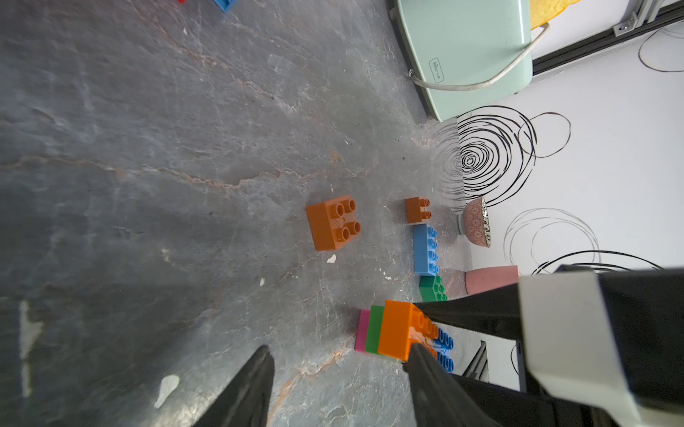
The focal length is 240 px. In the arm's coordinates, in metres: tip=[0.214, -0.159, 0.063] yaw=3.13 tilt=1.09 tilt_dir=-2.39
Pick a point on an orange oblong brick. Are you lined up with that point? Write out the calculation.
Orange oblong brick: at (407, 328)
Where the gripper would land if it went straight down: (253, 330)
Offset right in the image ≈ 0.073 m
Offset up in the image ≈ -0.006 m
Image right, in the arm's axes = (cos(yaw), sin(yaw)) = (cos(3.13), sin(3.13)) = (-1.000, 0.012)
Image up, in the arm's axes = (-sin(yaw), cos(yaw)) = (-0.012, -1.000)
Move = offset right · image right + offset up · image up = 0.073 · (-1.000, 0.012) + (-0.006) · (-0.012, -1.000) = (-0.073, 0.007) m
Target = tip + move = (0.214, -0.159) + (-0.073, 0.007) = (0.141, -0.152) m
Length of the move = √((-0.073)² + 0.007²) = 0.073 m
Lined up (within 0.02 m)? 0.073 ≥ 0.02, so no
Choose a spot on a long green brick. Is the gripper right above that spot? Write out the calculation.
Long green brick: at (376, 309)
Where the gripper would land if it went straight down: (253, 330)
Offset right in the image ≈ 0.083 m
Offset up in the image ≈ 0.001 m
Image right, in the arm's axes = (cos(yaw), sin(yaw)) = (cos(3.13), sin(3.13)) = (-1.000, 0.012)
Image up, in the arm's axes = (-sin(yaw), cos(yaw)) = (-0.012, -1.000)
Move = offset right · image right + offset up · image up = 0.083 · (-1.000, 0.012) + 0.001 · (-0.012, -1.000) = (-0.083, 0.000) m
Target = tip + move = (0.214, -0.159) + (-0.083, 0.000) = (0.131, -0.159) m
Length of the move = √((-0.083)² + 0.000²) = 0.083 m
Lined up (within 0.02 m)? 0.083 ≥ 0.02, so no
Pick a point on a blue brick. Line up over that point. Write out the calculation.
Blue brick: at (426, 257)
Where the gripper would land if it went straight down: (253, 330)
Offset right in the image ≈ 0.245 m
Offset up in the image ≈ 0.041 m
Image right, in the arm's axes = (cos(yaw), sin(yaw)) = (cos(3.13), sin(3.13)) = (-1.000, 0.012)
Image up, in the arm's axes = (-sin(yaw), cos(yaw)) = (-0.012, -1.000)
Move = offset right · image right + offset up · image up = 0.245 · (-1.000, 0.012) + 0.041 · (-0.012, -1.000) = (-0.245, -0.038) m
Target = tip + move = (0.214, -0.159) + (-0.245, -0.038) = (-0.031, -0.197) m
Length of the move = √((-0.245)² + (-0.038)²) = 0.248 m
Lined up before the move (within 0.02 m)? 0.248 ≥ 0.02, so no
